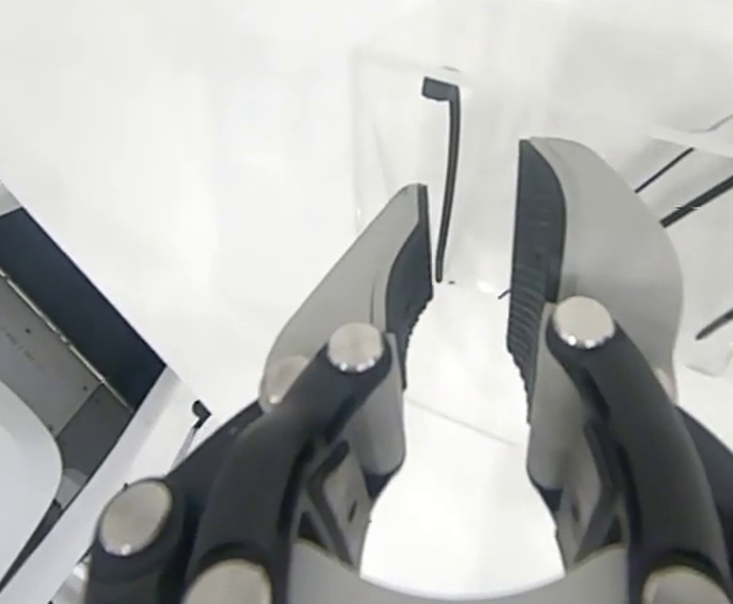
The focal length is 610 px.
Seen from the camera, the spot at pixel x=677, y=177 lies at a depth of thirteen centimetres.
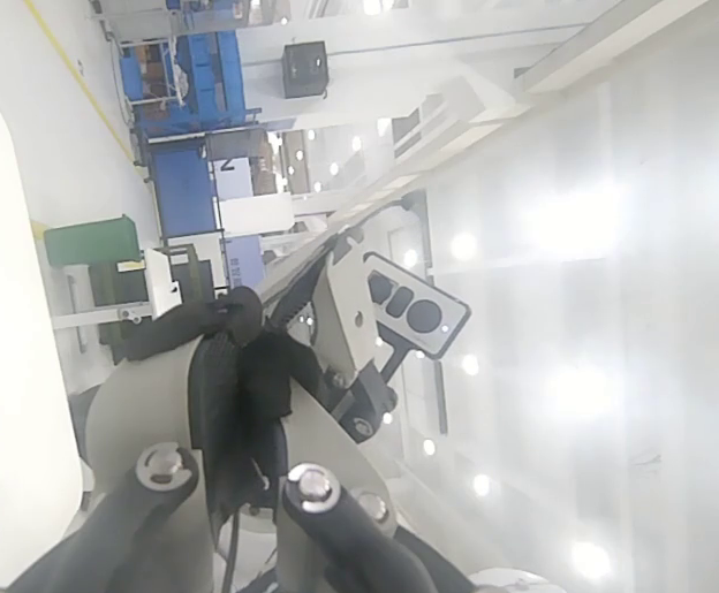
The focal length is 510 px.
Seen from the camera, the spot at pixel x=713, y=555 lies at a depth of four hundred forty-four centimetres.
